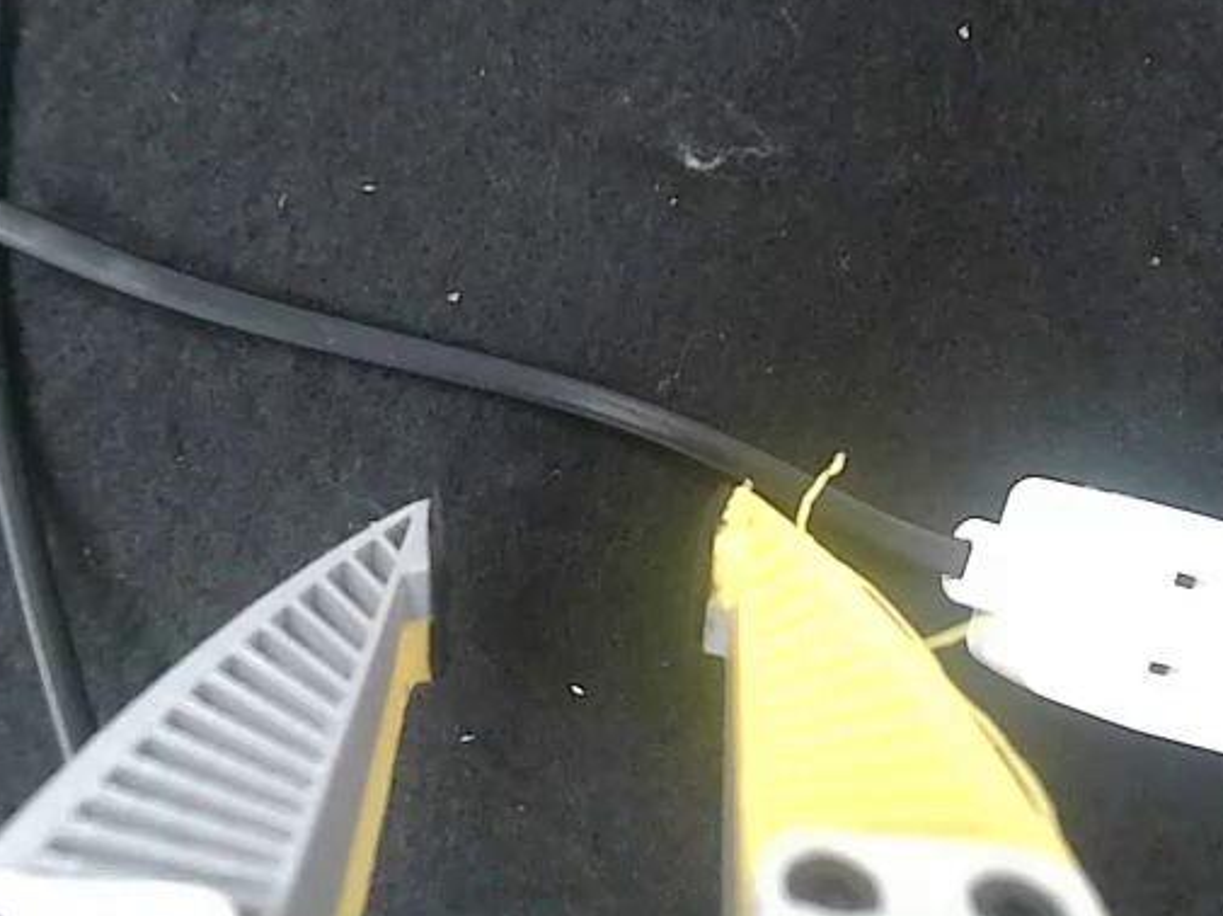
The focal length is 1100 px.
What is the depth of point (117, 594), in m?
0.14
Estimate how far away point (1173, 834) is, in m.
0.16
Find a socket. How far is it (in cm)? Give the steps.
Position in the image: (1163, 626)
Endpoints: (1128, 727), (1187, 511)
Span in the image = √((1187 − 1128)² + (727 − 511)²) = 224 px
Physical span ≈ 2.9 cm
Distance from the camera = focal length × physical span ÷ span in the image = 1100 × 2.9 ÷ 224 = 14.2 cm
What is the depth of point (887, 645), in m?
0.10
